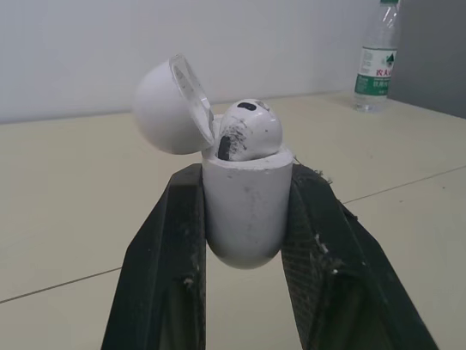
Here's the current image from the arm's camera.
The lid near <172, 107> has a width of 0.7 inches.
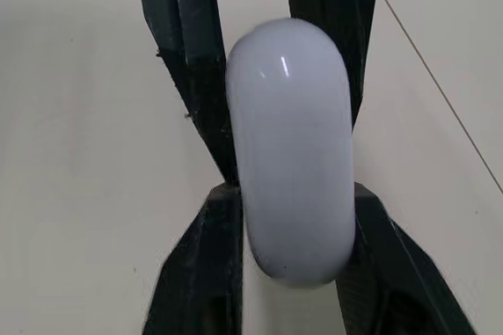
The small white plastic earbud has a width of 0.9 inches.
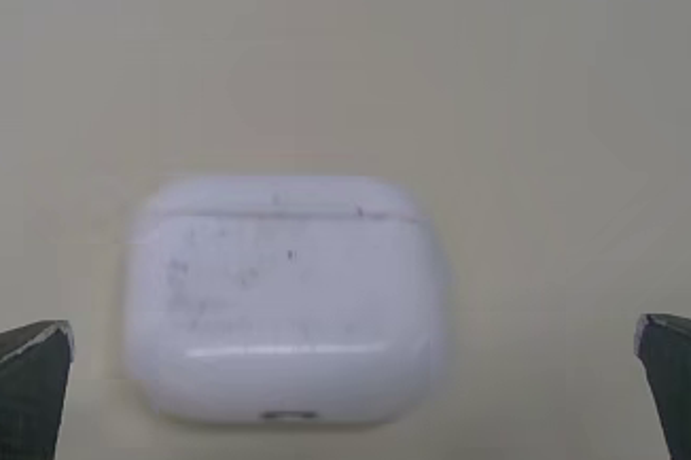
The rounded white earbud case has a width of 2.0 inches.
